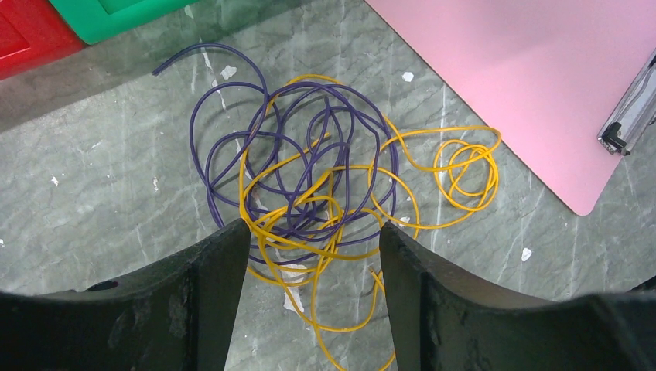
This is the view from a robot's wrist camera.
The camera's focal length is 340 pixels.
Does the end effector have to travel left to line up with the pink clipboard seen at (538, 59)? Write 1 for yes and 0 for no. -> 0
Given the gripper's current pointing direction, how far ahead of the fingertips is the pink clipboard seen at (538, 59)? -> 14.6 cm
